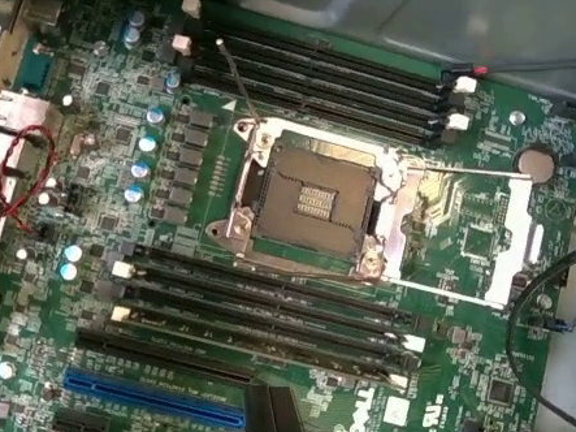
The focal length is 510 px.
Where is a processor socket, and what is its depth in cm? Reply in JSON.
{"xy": [310, 199], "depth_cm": 26.8}
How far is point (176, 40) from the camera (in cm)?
25.1
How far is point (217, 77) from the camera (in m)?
0.266
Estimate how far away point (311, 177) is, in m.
0.268
